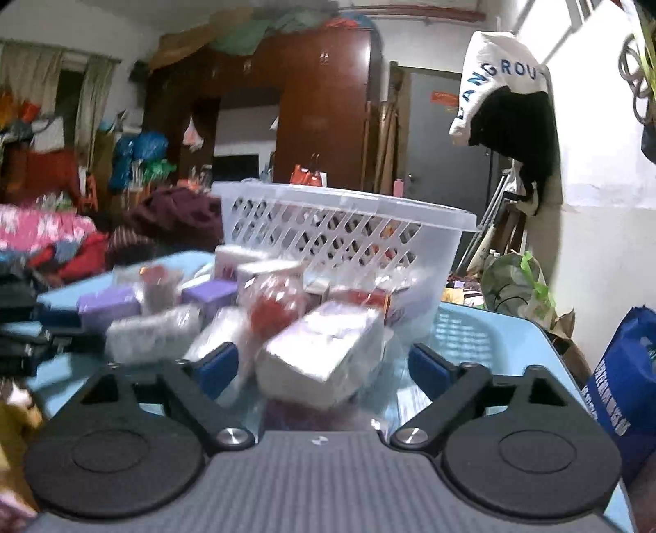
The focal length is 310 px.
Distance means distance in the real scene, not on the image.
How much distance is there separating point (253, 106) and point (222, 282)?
3.327 meters

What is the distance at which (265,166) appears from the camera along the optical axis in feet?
9.970

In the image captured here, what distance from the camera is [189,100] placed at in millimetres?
2668

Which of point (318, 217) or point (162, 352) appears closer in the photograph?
point (162, 352)

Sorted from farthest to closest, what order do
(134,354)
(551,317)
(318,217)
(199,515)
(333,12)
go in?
(333,12)
(551,317)
(318,217)
(134,354)
(199,515)

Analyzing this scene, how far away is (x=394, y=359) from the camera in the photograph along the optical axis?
0.254 metres

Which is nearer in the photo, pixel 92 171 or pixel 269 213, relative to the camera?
pixel 269 213

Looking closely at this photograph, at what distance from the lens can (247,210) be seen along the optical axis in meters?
0.306

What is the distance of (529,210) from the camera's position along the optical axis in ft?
3.808

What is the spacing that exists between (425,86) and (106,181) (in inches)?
138.17

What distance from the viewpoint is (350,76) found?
2.158m

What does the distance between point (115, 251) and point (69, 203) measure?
7.380 ft

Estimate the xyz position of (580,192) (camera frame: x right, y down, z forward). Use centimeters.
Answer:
(88.3, -28.5, 75.5)

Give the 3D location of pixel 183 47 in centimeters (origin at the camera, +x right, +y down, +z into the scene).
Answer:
(-164.0, -262.1, 251.6)

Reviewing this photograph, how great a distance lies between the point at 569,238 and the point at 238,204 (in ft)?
3.644

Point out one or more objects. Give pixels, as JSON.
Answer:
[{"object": "tilted box", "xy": [324, 357]}]

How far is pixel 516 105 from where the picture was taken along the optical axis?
0.958m

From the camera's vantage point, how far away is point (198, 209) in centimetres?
102.8
